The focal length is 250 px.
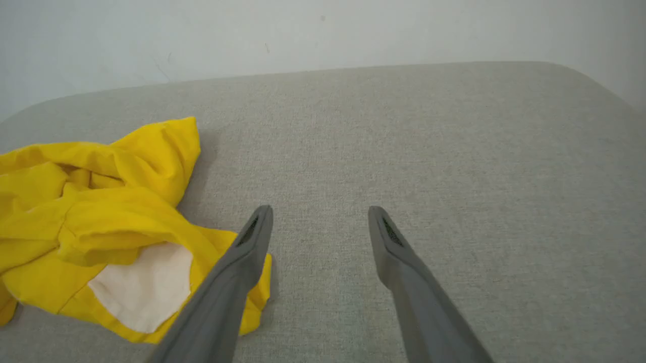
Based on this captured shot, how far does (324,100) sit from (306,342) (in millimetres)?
273

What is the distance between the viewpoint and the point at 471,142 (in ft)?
0.808

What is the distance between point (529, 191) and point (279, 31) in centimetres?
52.0

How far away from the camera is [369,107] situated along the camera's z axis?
0.300m

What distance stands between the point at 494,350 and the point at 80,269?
264mm

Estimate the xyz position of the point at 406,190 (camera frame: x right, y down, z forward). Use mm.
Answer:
(71, -8, 211)

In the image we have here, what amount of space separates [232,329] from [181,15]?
0.638m

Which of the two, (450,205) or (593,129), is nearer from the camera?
(450,205)

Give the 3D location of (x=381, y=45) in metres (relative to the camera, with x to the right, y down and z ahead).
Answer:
(0.120, -0.321, 0.509)

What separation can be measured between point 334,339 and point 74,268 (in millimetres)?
175

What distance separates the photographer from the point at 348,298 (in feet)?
0.538

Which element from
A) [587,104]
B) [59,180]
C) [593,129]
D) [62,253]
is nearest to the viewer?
[62,253]

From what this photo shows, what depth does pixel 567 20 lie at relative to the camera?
0.449m

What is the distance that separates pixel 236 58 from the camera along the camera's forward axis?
0.543 metres

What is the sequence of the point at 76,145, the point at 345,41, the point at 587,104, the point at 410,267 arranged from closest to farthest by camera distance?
1. the point at 410,267
2. the point at 76,145
3. the point at 587,104
4. the point at 345,41

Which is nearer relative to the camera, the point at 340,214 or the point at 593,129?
the point at 340,214

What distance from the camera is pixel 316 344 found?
14.9cm

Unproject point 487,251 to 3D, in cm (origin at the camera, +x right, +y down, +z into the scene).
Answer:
(11.9, 3.8, 17.7)

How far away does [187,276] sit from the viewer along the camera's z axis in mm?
159

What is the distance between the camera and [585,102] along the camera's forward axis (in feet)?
0.967

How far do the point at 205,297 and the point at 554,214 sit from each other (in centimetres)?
25.2

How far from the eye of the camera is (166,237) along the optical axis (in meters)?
0.149
